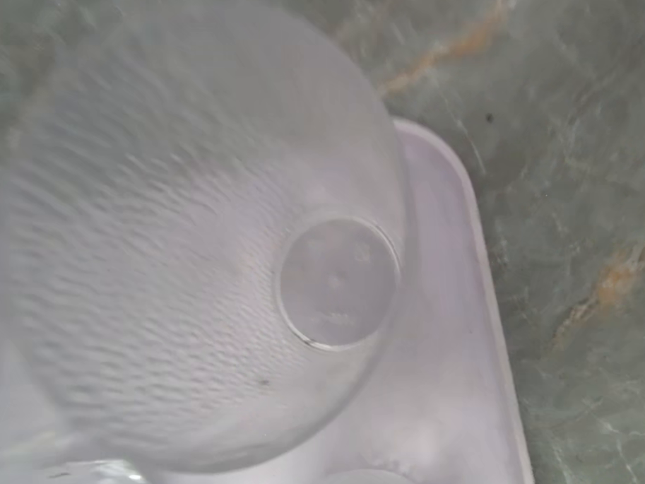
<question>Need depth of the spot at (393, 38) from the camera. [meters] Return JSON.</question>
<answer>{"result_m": 0.192}</answer>
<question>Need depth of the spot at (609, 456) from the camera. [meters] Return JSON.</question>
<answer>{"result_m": 0.146}</answer>
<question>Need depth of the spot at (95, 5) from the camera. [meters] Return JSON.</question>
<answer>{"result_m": 0.231}</answer>
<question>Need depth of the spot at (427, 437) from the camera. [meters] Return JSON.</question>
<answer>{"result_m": 0.162}</answer>
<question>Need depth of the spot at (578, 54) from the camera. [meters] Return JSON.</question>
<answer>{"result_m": 0.171}</answer>
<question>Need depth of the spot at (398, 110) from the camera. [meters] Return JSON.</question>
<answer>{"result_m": 0.187}</answer>
